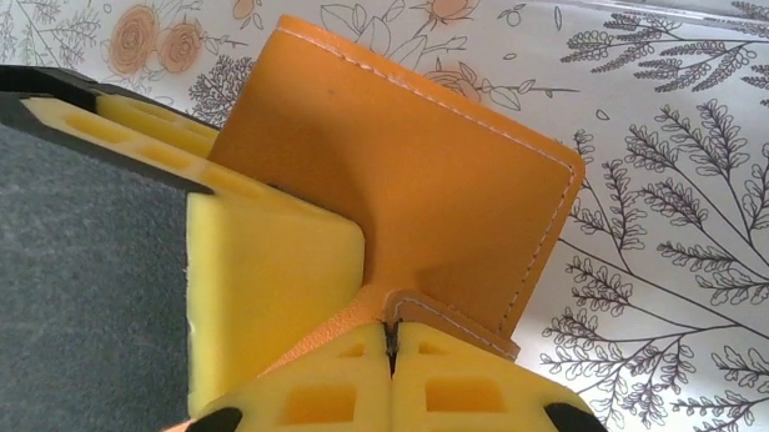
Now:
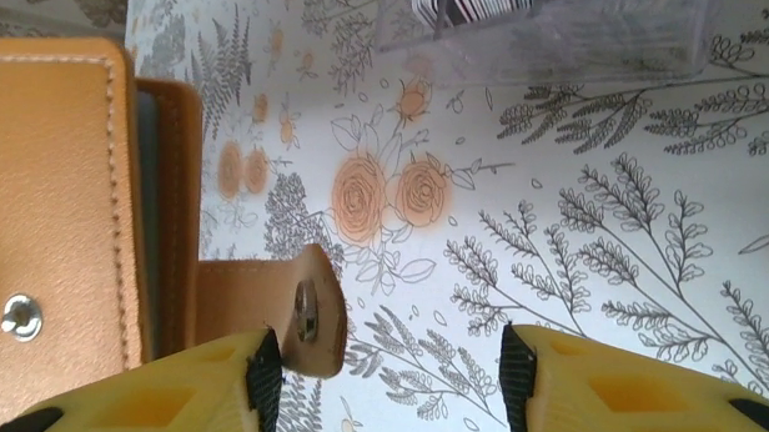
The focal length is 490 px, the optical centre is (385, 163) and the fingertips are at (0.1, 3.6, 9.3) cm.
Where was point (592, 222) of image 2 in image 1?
[663, 162]
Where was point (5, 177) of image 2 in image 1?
out of view
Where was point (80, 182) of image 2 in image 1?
out of view
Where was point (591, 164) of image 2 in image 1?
[673, 104]
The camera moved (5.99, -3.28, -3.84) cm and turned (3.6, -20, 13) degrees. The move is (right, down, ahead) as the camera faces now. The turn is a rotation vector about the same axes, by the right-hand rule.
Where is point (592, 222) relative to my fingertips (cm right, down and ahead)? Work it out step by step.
Same point in image 1: (663, 162)
Lens distortion: small
With the camera's turn undone = (663, 162) rotated by (-3.6, 20, -13) degrees = (950, 90)
Disparity in x = 950 − 592 = 358 px
Pixels from centre = 950 − 385 = 565 px
Depth = (focal length × move right − pixels from centre × move ahead) / disparity = (490 × 5.99 − 565 × (-3.84)) / 358 = (2935.1 − (-2169.6)) / 358 = 5104.7 / 358 = 14.3 cm
Right of the camera = (x − centre x) × depth / focal length = (592 − 385) × 14.3 / 490 = 6.0 cm
Down from the camera = (y − centre y) × depth / focal length = (222 − 163) × 14.3 / 490 = 1.7 cm
Offset = (right, down, depth) − fingertips = (6.0, 1.7, 14.3) − (0.1, 3.6, 9.3) = (5.9, -1.9, 5.0) cm
If I closed now, would that point be between the fingertips? no
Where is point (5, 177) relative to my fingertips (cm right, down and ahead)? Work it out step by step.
Same point in image 1: out of view, so can't triangulate
Depth ≈ 8.7 cm
Right of the camera ≈ -6.9 cm
Down from the camera ≈ 0.3 cm
Offset = (right, down, depth) − fingertips = (-6.9, 0.3, 8.7) − (0.1, 3.6, 9.3) = (-7.0, -3.3, -0.6) cm
If I closed now, would that point be between the fingertips? no
